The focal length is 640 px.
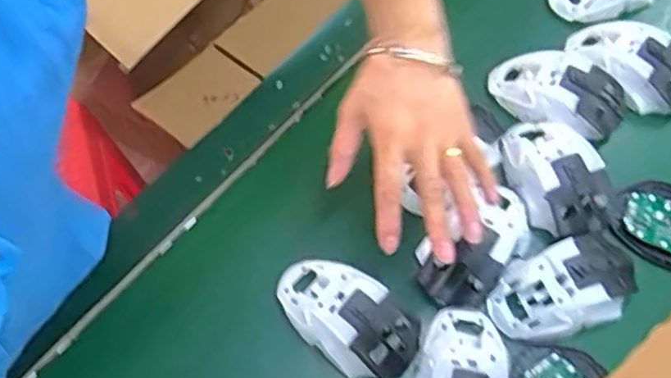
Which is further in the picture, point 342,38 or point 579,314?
point 342,38

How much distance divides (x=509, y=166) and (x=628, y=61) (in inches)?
5.73

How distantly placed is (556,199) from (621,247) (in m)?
0.066

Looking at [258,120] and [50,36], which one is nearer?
[50,36]

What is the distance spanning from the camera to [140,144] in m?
1.337

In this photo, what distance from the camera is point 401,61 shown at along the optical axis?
1.535 ft

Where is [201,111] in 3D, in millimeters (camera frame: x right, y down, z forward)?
(-214, -122, 1022)

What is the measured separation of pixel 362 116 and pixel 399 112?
1.17 inches

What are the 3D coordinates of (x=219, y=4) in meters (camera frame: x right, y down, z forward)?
(-0.229, -0.355, 1.270)

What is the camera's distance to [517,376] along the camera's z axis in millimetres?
473

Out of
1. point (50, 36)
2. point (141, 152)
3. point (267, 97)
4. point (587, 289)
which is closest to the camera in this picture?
point (50, 36)

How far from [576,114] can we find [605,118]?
0.024 m

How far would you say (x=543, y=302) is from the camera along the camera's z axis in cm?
48.6

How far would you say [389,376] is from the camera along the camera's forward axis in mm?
462

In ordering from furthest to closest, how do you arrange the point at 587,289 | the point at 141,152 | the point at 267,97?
1. the point at 141,152
2. the point at 267,97
3. the point at 587,289

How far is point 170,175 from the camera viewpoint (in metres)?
0.555

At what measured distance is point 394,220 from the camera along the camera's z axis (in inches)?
17.99

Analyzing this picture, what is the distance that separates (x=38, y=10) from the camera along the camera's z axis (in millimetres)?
227

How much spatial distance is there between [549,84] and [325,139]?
0.200 metres

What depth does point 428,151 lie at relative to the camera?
0.453m

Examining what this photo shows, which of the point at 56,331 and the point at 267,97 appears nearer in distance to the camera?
the point at 56,331

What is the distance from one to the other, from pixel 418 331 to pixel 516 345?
0.076m

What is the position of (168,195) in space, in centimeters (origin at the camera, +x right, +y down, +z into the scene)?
(-14.3, 0.6, 54.1)
